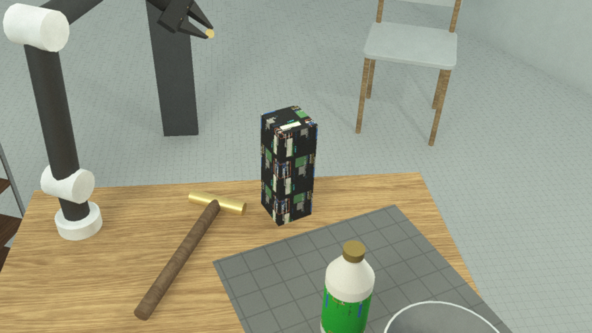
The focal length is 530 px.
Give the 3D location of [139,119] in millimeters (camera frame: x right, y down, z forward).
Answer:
(-829, -247, 2818)

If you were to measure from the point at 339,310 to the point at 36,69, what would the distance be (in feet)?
1.837

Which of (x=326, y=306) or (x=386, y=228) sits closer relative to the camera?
(x=326, y=306)

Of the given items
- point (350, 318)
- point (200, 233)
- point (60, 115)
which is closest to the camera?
point (350, 318)

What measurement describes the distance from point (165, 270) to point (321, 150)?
184.2 centimetres

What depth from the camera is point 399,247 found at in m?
0.963

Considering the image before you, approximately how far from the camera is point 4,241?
163.5cm

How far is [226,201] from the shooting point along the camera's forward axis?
1006 mm

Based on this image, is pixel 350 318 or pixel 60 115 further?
pixel 60 115

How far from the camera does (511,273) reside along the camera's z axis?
2.056m

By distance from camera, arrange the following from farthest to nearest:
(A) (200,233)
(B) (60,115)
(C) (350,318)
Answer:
1. (A) (200,233)
2. (B) (60,115)
3. (C) (350,318)

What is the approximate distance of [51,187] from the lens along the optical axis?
2.910 feet

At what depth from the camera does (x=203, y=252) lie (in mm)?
935

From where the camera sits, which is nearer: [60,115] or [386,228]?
[60,115]

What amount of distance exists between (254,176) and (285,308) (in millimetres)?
1649

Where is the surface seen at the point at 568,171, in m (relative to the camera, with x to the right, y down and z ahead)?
(1.332, 0.024, 2.597)

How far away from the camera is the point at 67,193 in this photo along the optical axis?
2.889ft

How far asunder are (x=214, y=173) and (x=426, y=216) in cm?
158.3

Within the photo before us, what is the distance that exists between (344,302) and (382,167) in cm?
187.6

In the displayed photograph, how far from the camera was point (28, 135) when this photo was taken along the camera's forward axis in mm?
2665

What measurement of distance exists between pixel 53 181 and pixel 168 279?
255 mm

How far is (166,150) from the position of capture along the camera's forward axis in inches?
102.80

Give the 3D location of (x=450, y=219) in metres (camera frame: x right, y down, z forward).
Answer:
(0.666, 0.227, 2.292)
